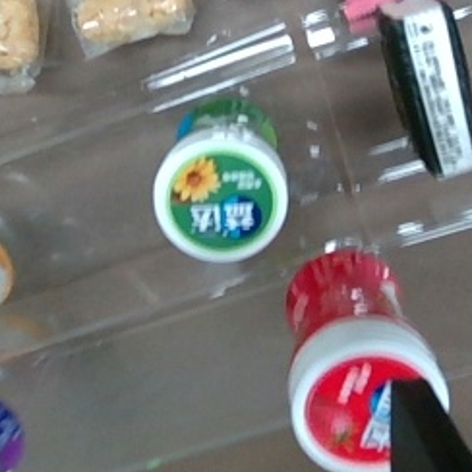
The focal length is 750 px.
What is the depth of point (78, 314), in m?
0.491
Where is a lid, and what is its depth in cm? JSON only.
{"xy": [219, 188], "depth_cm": 30.6}
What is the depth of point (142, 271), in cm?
48.9
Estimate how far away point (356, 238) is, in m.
0.482
